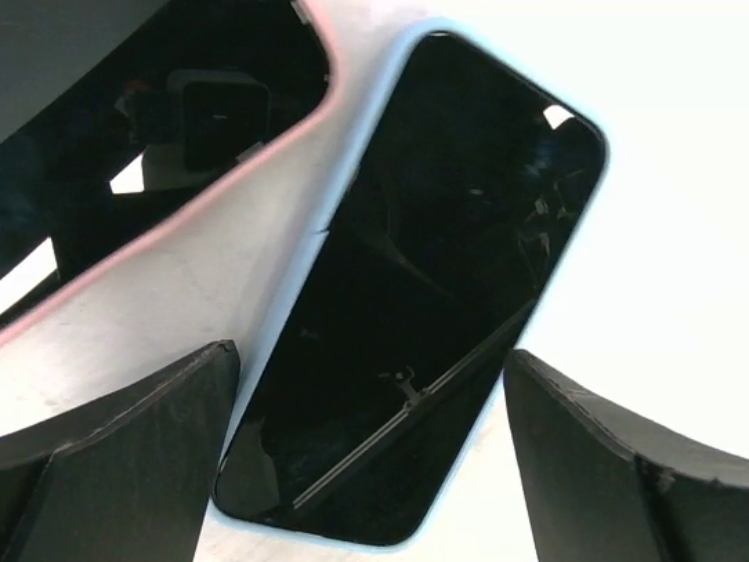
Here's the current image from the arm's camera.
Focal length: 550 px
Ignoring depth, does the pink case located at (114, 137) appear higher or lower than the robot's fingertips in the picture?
Higher

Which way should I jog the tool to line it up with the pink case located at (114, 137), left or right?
left

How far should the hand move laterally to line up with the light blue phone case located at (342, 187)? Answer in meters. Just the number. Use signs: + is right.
-0.007

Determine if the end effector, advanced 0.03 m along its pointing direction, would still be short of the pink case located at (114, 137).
No

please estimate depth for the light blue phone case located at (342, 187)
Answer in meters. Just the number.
0.142

